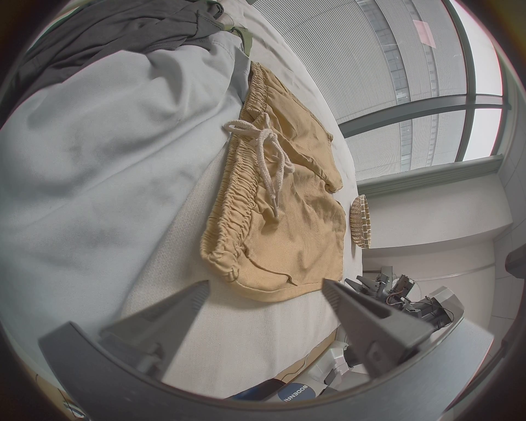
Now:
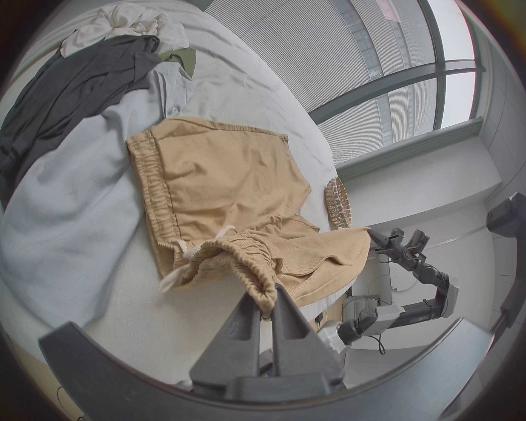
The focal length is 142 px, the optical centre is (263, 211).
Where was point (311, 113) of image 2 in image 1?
[340, 125]
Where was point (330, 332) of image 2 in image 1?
[337, 354]
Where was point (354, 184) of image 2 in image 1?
[371, 204]
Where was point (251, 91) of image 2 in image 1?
[298, 91]
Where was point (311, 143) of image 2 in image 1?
[341, 156]
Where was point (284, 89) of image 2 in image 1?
[321, 97]
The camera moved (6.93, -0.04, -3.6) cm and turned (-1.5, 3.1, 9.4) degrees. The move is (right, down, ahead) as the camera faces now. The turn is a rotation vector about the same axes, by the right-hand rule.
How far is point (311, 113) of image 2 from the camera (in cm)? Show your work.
Same point in image 1: (340, 125)
Lens distortion: too large to triangulate
Depth by eye ≈ 123.7 cm
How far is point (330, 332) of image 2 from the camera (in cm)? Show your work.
Same point in image 1: (337, 354)
Lens distortion: too large to triangulate
Depth by eye ≈ 37.8 cm
